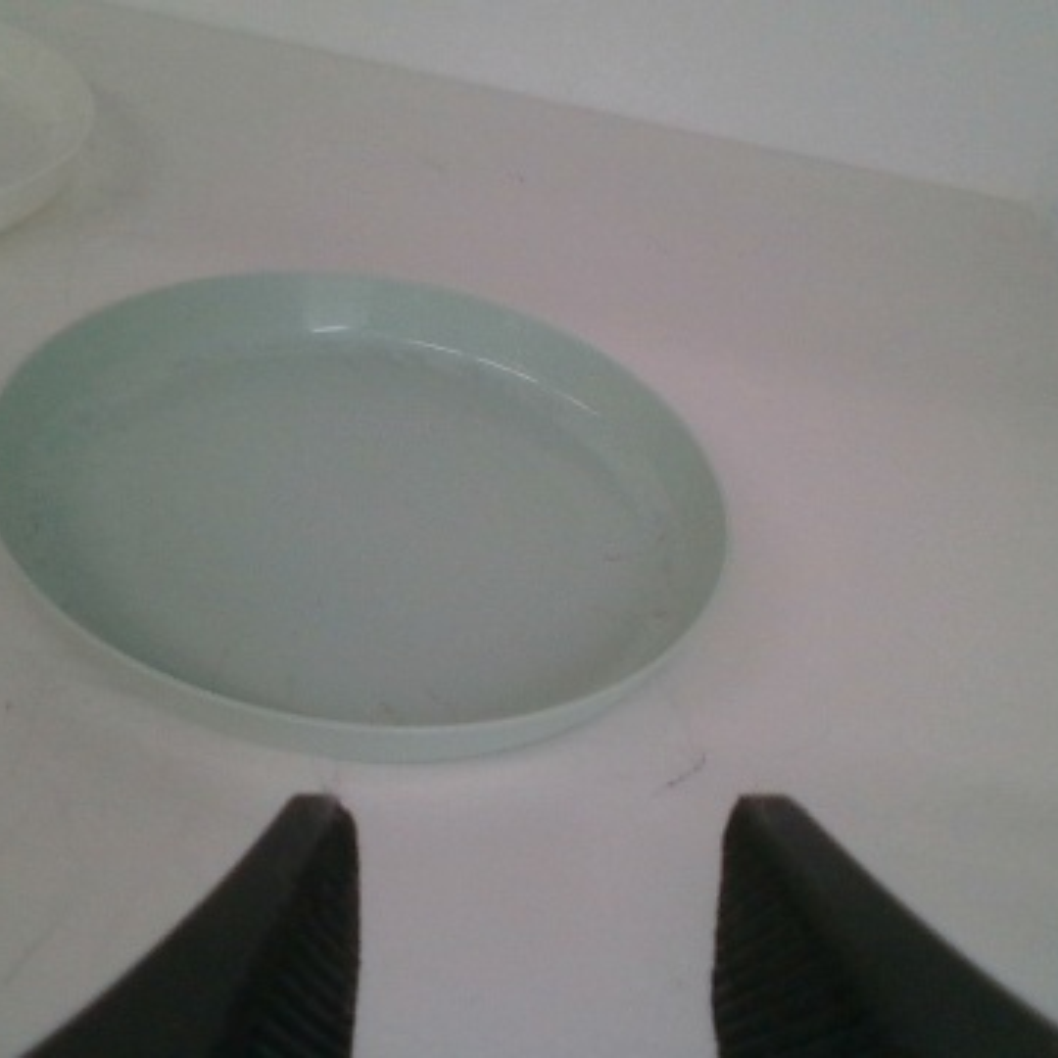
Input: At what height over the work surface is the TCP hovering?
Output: 12.6 cm
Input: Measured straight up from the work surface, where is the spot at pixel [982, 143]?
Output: 2.2 cm
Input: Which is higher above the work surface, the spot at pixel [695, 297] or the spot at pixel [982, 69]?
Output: the spot at pixel [982, 69]
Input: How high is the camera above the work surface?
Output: 22.3 cm
